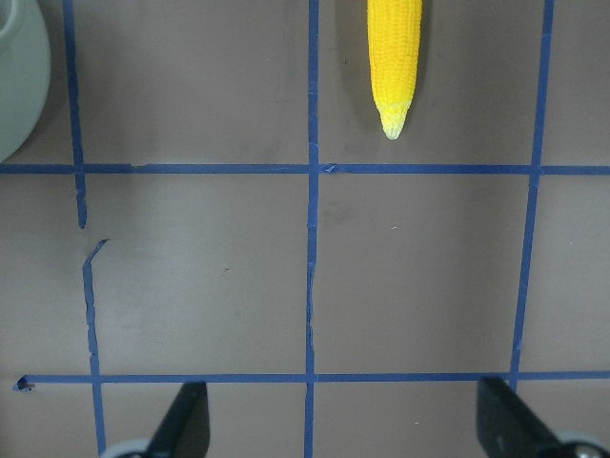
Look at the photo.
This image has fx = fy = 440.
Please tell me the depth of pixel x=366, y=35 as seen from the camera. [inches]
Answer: 17.4 in.
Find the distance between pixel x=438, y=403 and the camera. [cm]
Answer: 52.1 cm.
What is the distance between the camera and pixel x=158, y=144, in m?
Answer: 0.458 m.
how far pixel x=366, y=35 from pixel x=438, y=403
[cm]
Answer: 41.7 cm.
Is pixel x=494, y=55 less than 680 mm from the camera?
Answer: Yes.
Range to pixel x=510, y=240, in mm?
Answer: 486 mm.
